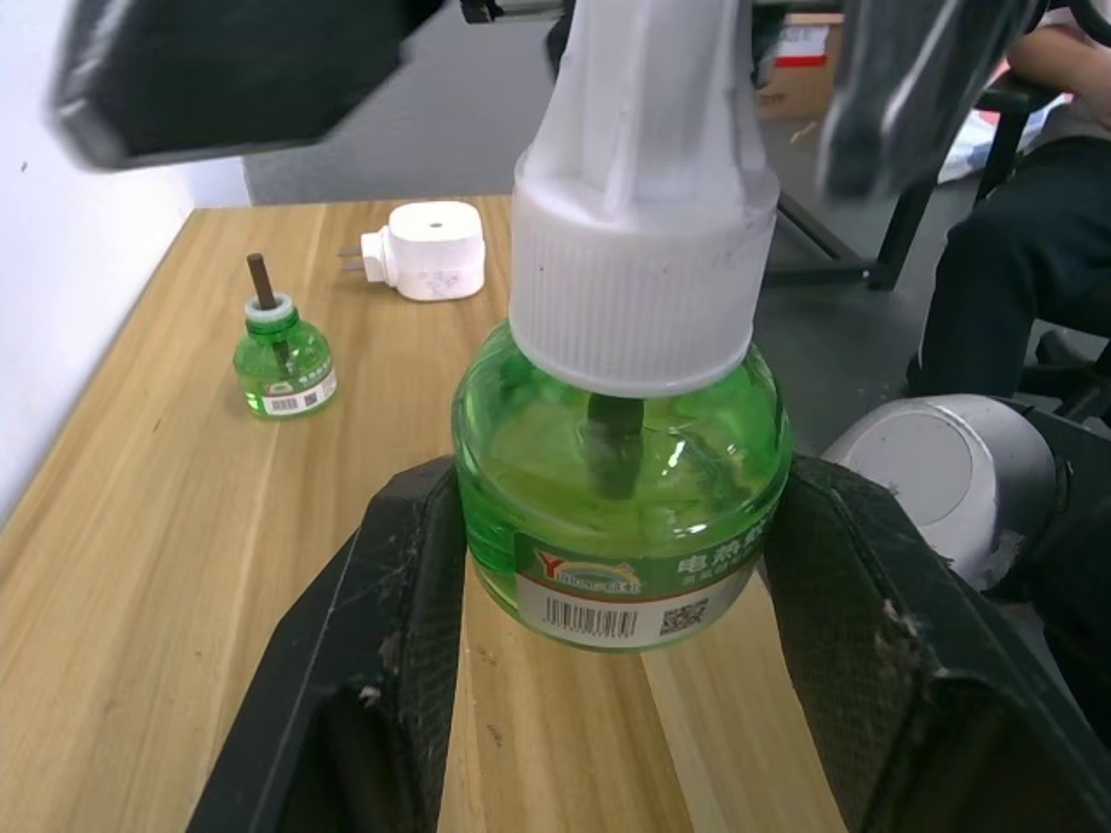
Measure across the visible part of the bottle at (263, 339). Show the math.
Physical span ~ 3.2 cm
Endpoints: (237, 349), (308, 324)
Span in the image = sqrt((308 - 237)**2 + (349 - 324)**2) = 75 px
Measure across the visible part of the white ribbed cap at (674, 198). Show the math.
Physical span ~ 2.3 cm
Endpoints: (515, 195), (777, 200)
Span in the image = sqrt((777 - 515)**2 + (200 - 195)**2) = 262 px
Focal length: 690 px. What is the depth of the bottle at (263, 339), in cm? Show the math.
Depth = focal length * physical span / span in the image = 690 * 3.2 / 75 = 29.4 cm
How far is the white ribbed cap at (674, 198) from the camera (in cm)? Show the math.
Depth = focal length * physical span / span in the image = 690 * 2.3 / 262 = 6.1 cm
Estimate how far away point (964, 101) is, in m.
0.07
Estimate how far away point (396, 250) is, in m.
0.40
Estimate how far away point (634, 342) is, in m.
0.06
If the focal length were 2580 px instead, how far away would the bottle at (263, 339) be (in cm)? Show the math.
Depth = focal length * physical span / span in the image = 2580 * 3.2 / 75 = 110.1 cm
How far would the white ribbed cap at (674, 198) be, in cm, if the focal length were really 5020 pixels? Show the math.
Depth = focal length * physical span / span in the image = 5020 * 2.3 / 262 = 44.1 cm
